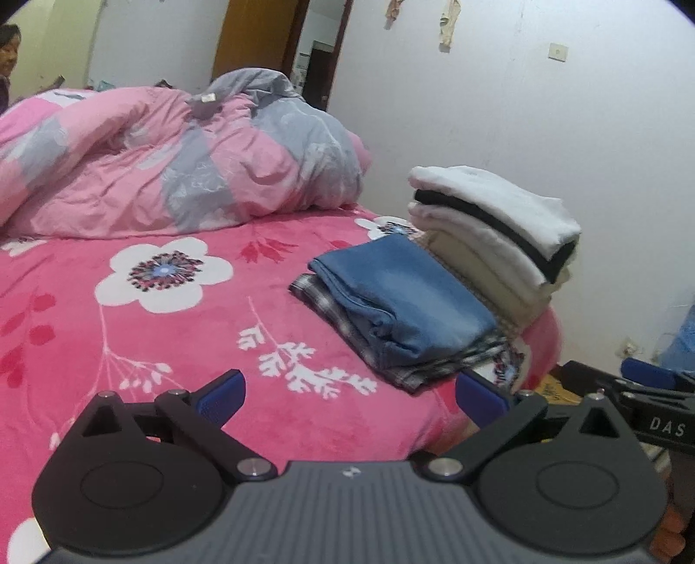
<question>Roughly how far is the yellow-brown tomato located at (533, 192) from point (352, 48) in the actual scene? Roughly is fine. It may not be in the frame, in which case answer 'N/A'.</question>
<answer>N/A</answer>
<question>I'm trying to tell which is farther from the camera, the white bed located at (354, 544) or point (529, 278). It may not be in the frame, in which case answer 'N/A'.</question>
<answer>N/A</answer>
